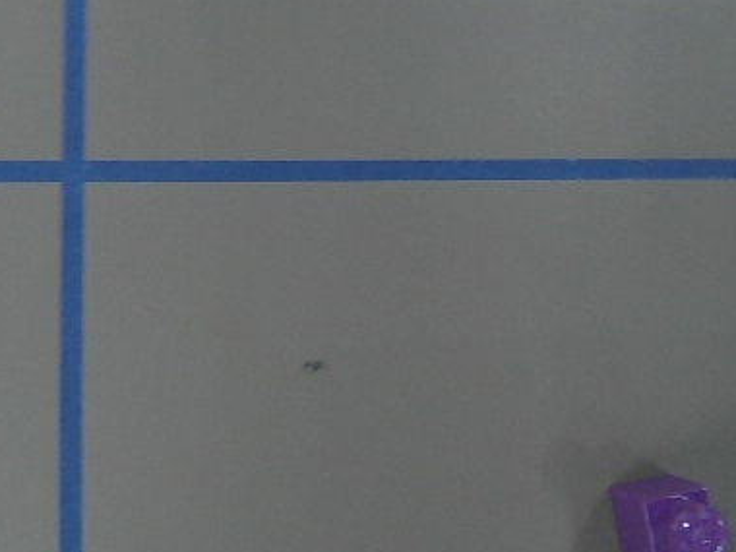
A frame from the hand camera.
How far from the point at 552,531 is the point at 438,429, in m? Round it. 0.07 metres.
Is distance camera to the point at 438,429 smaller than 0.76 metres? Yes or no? Yes.
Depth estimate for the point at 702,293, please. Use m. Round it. 0.44 metres.
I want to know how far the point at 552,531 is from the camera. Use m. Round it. 0.42 metres.
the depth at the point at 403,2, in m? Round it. 0.43 metres.
